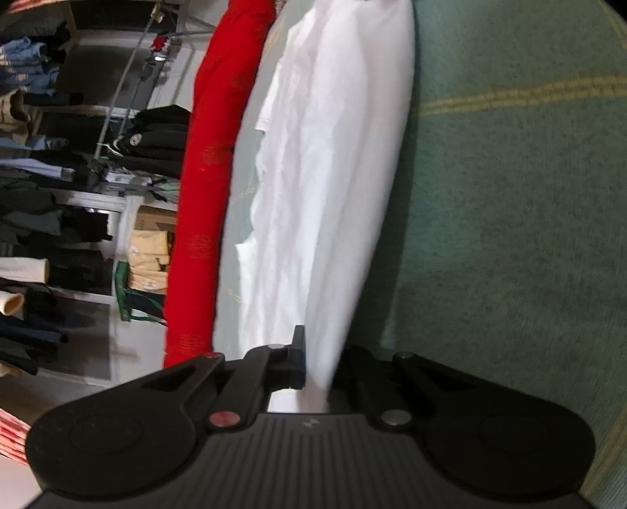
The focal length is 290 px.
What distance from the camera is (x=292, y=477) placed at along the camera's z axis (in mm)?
43

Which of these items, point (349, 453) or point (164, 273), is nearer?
point (349, 453)

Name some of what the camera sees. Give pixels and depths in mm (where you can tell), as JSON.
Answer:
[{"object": "long red roll", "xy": [212, 176], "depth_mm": 500}, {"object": "white garment", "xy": [329, 188]}]

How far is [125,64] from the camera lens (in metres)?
1.704

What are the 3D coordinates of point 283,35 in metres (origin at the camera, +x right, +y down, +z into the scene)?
(-0.046, -0.391, 0.380)

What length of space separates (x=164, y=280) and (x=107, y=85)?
1.861m

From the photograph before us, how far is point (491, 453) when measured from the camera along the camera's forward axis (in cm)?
4.2

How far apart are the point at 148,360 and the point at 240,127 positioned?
2.141 m

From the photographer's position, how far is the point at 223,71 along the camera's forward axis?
0.507 m

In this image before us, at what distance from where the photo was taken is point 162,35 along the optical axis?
1.574 meters

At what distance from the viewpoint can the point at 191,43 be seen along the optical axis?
1847 millimetres

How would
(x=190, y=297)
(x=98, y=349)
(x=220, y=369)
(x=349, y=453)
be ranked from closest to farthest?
(x=349, y=453), (x=220, y=369), (x=190, y=297), (x=98, y=349)

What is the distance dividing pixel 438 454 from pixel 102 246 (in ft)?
8.239

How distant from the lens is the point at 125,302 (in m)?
1.472

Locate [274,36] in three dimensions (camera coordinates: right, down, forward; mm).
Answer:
(-72, -460, 449)

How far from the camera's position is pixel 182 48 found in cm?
185.7

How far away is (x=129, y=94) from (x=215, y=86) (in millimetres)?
2024

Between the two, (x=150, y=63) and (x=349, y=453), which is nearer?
(x=349, y=453)
